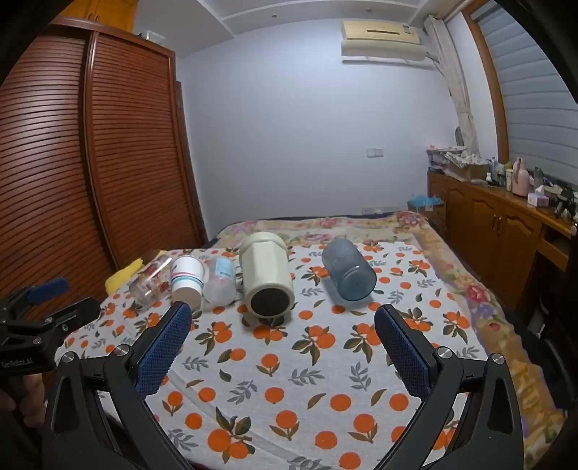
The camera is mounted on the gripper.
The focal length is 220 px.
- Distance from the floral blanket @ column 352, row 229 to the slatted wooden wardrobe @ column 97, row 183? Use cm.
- 138.3 cm
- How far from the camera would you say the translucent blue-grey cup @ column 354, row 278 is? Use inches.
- 12.0 in
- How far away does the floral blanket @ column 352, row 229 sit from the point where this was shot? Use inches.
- 52.0 in
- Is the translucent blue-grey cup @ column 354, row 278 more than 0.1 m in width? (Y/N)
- N
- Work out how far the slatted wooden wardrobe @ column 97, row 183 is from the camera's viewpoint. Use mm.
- 672 mm
